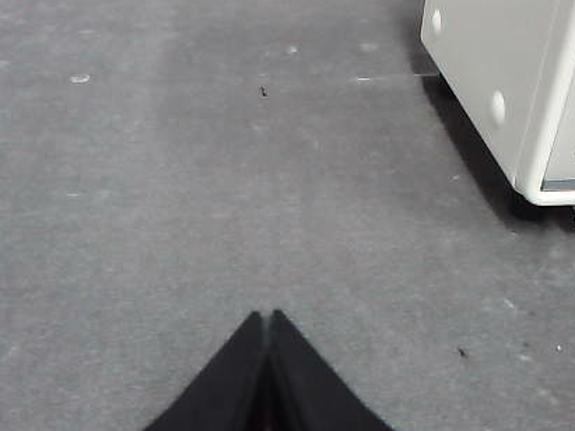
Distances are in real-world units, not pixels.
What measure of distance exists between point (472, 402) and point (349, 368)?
48 millimetres

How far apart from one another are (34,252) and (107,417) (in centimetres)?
11.0

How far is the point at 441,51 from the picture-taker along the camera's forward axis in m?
0.42

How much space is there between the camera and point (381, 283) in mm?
304

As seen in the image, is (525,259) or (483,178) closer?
(525,259)

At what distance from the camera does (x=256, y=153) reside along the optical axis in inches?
15.56

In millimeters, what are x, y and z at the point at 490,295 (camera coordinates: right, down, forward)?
(93, 37, 299)

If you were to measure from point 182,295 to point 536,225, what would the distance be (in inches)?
7.39

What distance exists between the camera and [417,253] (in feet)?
1.05

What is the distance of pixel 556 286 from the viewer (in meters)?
0.30

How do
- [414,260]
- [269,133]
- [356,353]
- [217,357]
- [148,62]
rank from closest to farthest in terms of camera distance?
1. [217,357]
2. [356,353]
3. [414,260]
4. [269,133]
5. [148,62]

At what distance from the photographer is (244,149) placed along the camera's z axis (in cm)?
40.0

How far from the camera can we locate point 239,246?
324 mm

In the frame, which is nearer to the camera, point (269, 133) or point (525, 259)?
point (525, 259)

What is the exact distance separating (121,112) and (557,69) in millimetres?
283

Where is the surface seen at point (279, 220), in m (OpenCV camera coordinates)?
(-0.005, 0.003, 0.341)

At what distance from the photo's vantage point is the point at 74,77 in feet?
1.58

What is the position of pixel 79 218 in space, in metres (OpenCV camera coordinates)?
(-0.112, 0.002, 0.339)

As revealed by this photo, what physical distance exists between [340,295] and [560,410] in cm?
9.9

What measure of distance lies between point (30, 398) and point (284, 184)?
0.18 meters

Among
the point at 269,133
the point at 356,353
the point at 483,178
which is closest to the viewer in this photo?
the point at 356,353

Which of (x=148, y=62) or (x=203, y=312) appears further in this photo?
(x=148, y=62)

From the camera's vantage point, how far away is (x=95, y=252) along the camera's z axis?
0.32m
